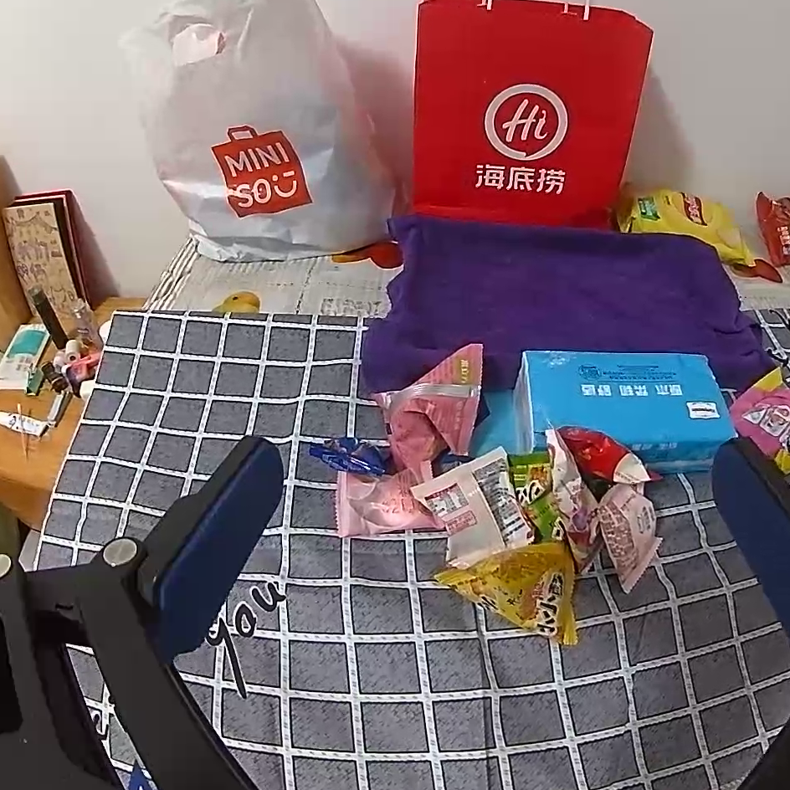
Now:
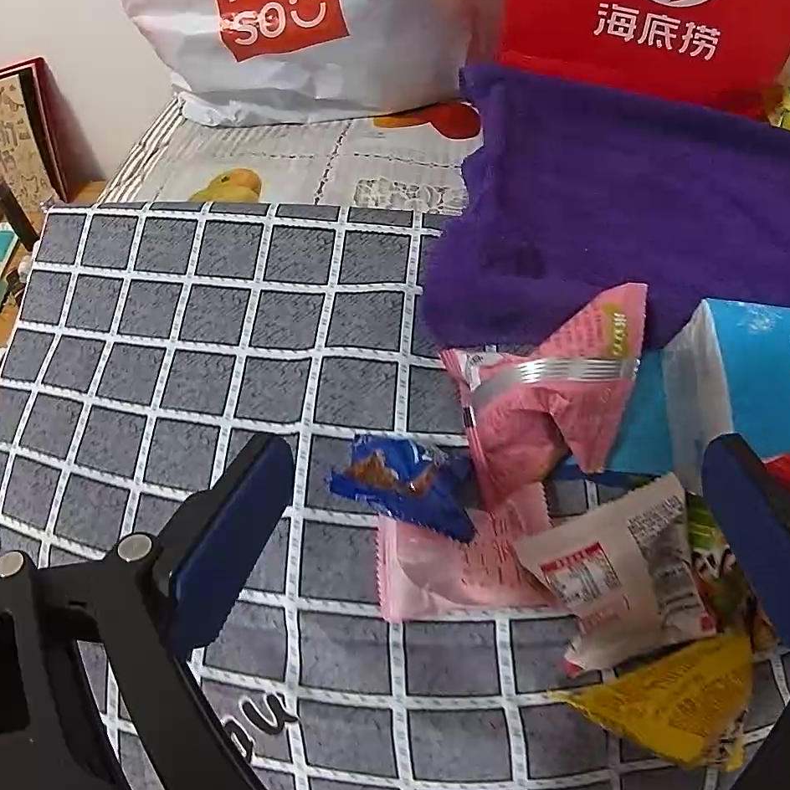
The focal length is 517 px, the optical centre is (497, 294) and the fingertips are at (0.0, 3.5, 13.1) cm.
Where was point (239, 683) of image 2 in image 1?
[251, 578]
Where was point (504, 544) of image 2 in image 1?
[405, 488]
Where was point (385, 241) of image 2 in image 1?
[340, 335]
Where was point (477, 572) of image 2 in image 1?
[391, 505]
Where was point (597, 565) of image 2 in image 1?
[455, 495]
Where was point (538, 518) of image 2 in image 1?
[426, 476]
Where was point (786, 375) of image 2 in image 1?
[572, 388]
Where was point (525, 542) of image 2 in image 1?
[417, 487]
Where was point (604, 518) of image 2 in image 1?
[460, 472]
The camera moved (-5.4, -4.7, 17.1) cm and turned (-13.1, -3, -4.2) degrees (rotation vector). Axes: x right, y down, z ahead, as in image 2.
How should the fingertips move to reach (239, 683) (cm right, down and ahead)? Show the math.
In image 1: (251, 578)
Lens distortion: too large to triangulate
Depth ≈ 14.2 cm
Right of the camera ≈ -10.3 cm
Down from the camera ≈ 15.5 cm
From the fingertips = (right, down, depth) − fingertips = (-10.3, 15.5, 14.2) − (0.0, 3.5, 13.1) = (-10.3, 12.0, 1.1) cm
Between the fingers? no
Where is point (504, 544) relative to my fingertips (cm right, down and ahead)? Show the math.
In image 1: (405, 488)
Lens distortion: noticeable, but triangulation still works here
Without the rotation = (405, 488) rotated by (13.1, 3, 4.2) degrees = (428, 355)
Disparity in y = 355 − 544 = -189 px
Pixels from centre = 355 − 294 = 61 px
Depth = (focal length × move down − pixels from centre × move ahead) ÷ disparity = (517 × (-4.7) − 61 × 17.1) ÷ (-189) = (-2429.9 − 1043.1) ÷ (-189) = -3473 ÷ (-189) = 18.4 cm
Right of the camera ≈ 0.2 cm
Down from the camera ≈ 9.7 cm
From the fingertips = (right, down, depth) − fingertips = (0.2, 9.7, 18.4) − (0.0, 3.5, 13.1) = (0.2, 6.2, 5.3) cm
Between the fingers? no
